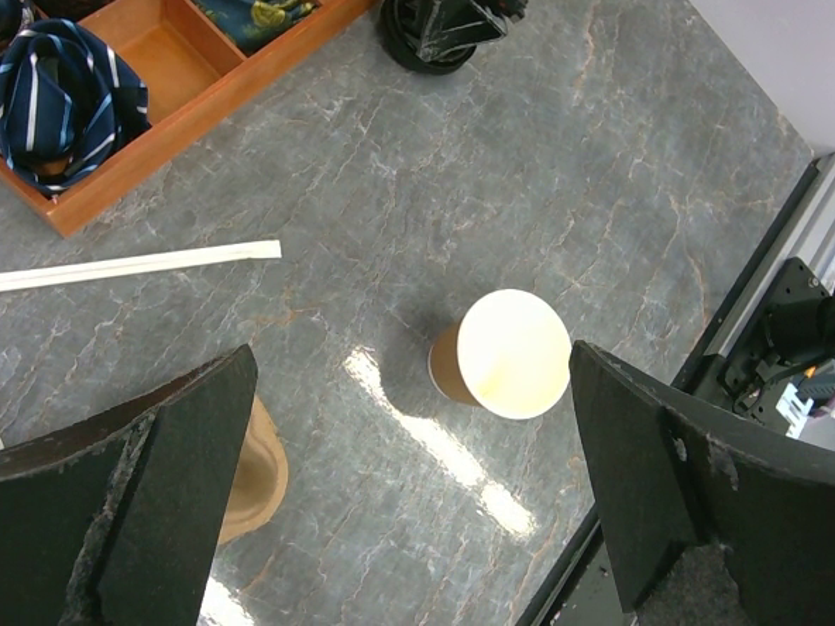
State the lateral offset of the cup at (501, 358) with respect to the gripper tips.
=> Just about 6.0 cm right.
State the lateral offset of the dark striped cloth at (65, 103) with respect to the gripper tips.
=> Just about 21.2 cm left.
How far is the dark striped cloth at (65, 103) beyond where the jaws currently end, along the gripper axis?
=> 21.9 cm forward.
Compute the distance along the gripper's forward axis from the finger tips to the cup at (501, 358).
=> 12.5 cm or so.
